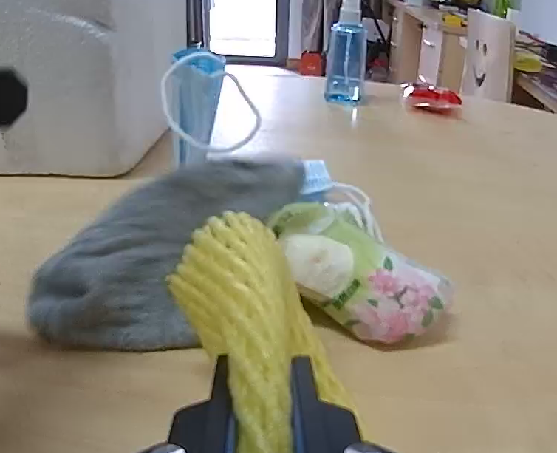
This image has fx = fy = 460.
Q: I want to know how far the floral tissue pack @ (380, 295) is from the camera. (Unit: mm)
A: 183 millimeters
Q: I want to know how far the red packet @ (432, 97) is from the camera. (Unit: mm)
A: 468 millimeters
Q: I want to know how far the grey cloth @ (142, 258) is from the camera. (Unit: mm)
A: 189 millimeters
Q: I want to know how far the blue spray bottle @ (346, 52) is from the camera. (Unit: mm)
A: 459 millimeters
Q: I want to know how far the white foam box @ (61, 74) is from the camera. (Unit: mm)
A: 271 millimeters
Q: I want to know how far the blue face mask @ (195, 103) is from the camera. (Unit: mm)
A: 227 millimeters
